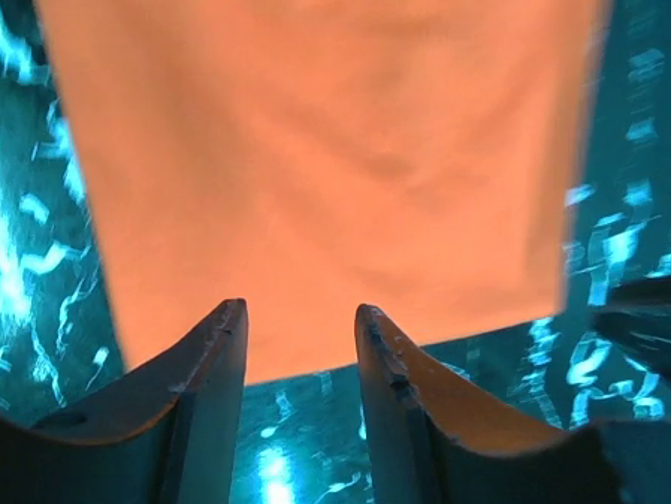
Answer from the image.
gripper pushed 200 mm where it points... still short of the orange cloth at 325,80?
no

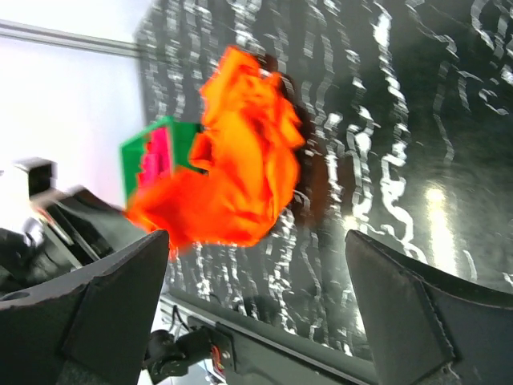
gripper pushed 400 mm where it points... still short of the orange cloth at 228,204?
no

